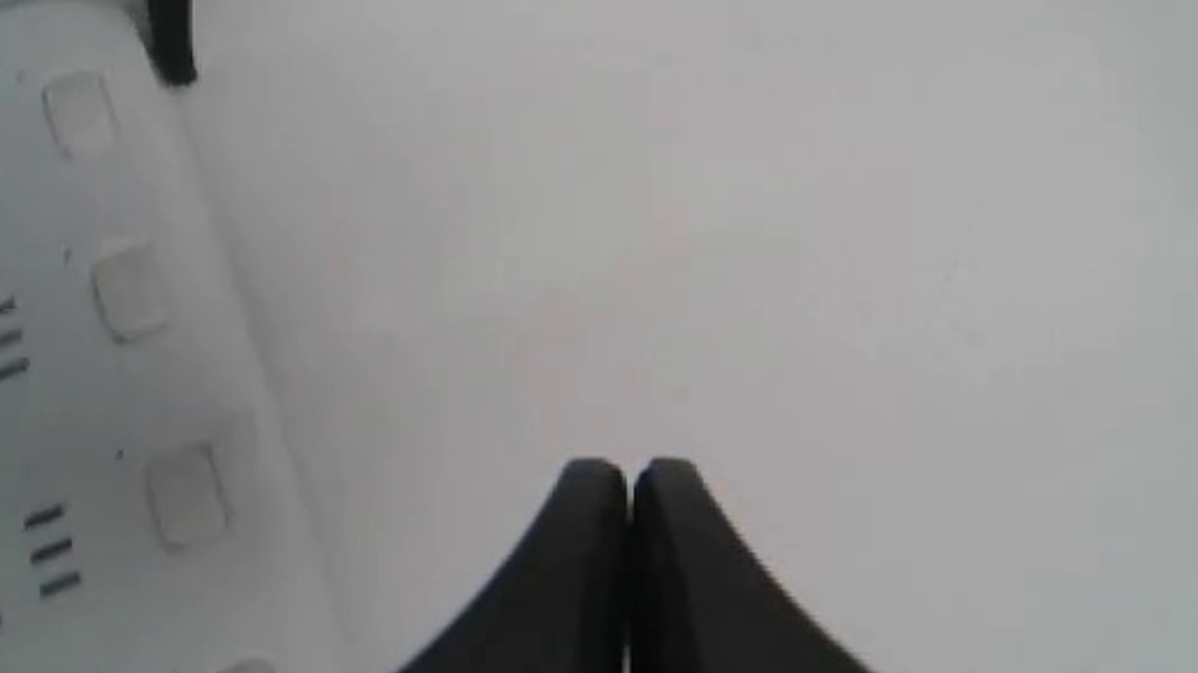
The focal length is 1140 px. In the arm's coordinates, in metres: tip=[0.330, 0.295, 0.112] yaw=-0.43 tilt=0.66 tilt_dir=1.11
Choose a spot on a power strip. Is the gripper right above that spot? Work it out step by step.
Power strip: at (96, 567)
Going straight down, the gripper lands at: (586, 625)
Error right in the image: about -0.092 m
Error up in the image: about 0.008 m
Image right, in the arm's axes = (cos(yaw), sin(yaw)) = (cos(-0.43), sin(-0.43)) = (0.909, -0.417)
Image up, in the arm's axes = (-sin(yaw), cos(yaw)) = (0.417, 0.909)
Move = error right * image right + error up * image up = -0.092 * (0.909, -0.417) + 0.008 * (0.417, 0.909) = (-0.080, 0.046) m
Target = tip + move = (0.330, 0.295) + (-0.080, 0.046) = (0.250, 0.341) m
Distance to move = sqrt((-0.080)^2 + 0.046^2) = 0.092 m
Lined up (within 0.02 m)? 0.092 >= 0.02, so no
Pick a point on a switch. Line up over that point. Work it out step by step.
Switch: at (75, 98)
Going straight down, the gripper lands at: (586, 625)
Error right in the image: about -0.112 m
Error up in the image: about 0.105 m
Image right, in the arm's axes = (cos(yaw), sin(yaw)) = (cos(-0.43), sin(-0.43)) = (0.909, -0.417)
Image up, in the arm's axes = (-sin(yaw), cos(yaw)) = (0.417, 0.909)
Move = error right * image right + error up * image up = -0.112 * (0.909, -0.417) + 0.105 * (0.417, 0.909) = (-0.058, 0.142) m
Target = tip + move = (0.330, 0.295) + (-0.058, 0.142) = (0.272, 0.437) m
Distance to move = sqrt((-0.058)^2 + 0.142^2) = 0.153 m
Lined up to begin with (within 0.02 m)? 0.153 >= 0.02, so no
